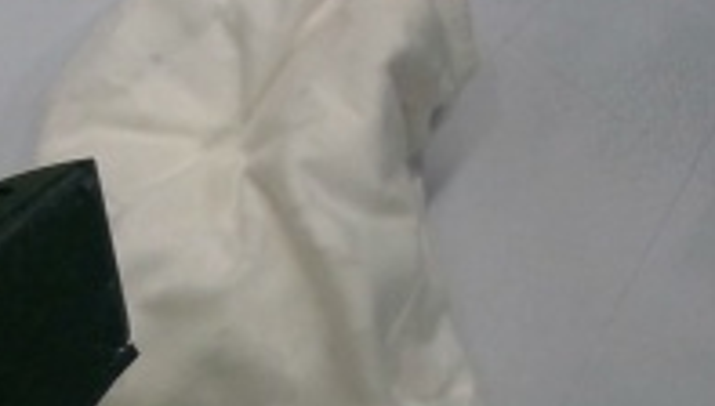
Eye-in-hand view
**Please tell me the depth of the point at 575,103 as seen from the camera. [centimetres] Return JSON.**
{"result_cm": 31.4}

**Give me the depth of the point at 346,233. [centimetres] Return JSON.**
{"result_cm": 18.3}

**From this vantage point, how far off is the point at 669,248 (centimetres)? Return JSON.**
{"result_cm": 28.1}

